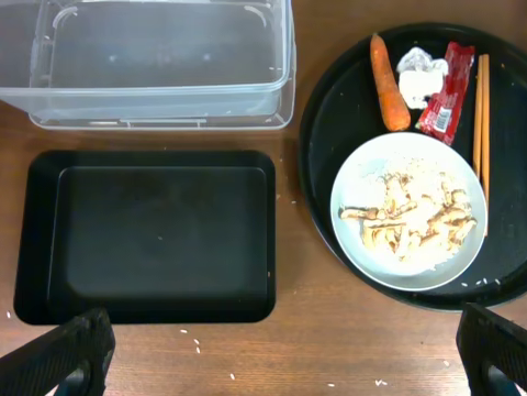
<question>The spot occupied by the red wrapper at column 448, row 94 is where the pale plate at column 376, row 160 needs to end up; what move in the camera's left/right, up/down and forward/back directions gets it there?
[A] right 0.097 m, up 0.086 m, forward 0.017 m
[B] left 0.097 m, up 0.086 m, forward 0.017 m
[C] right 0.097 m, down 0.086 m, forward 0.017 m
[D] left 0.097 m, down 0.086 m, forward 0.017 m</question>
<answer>A</answer>
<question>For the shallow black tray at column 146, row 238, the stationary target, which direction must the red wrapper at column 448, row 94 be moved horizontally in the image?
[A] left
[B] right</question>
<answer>A</answer>
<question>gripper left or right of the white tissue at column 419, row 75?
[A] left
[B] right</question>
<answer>A</answer>
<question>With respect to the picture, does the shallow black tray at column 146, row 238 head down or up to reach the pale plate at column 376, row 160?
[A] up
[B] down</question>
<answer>A</answer>
